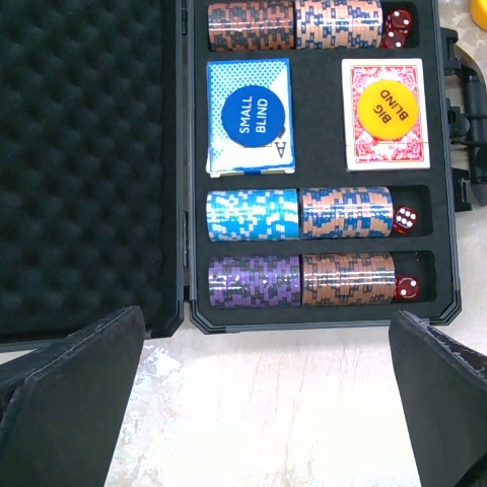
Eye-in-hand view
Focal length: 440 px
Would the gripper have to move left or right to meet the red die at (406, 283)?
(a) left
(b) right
b

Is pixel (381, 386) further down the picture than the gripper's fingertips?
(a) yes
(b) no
a

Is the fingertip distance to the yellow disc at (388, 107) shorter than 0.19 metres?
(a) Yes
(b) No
b

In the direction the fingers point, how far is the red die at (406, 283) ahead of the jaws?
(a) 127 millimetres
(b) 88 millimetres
a

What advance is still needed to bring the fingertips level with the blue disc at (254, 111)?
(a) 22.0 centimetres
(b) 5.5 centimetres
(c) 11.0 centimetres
a

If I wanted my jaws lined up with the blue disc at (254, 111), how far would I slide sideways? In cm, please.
Left by 1.8 centimetres

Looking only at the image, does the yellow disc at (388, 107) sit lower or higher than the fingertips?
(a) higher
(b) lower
a

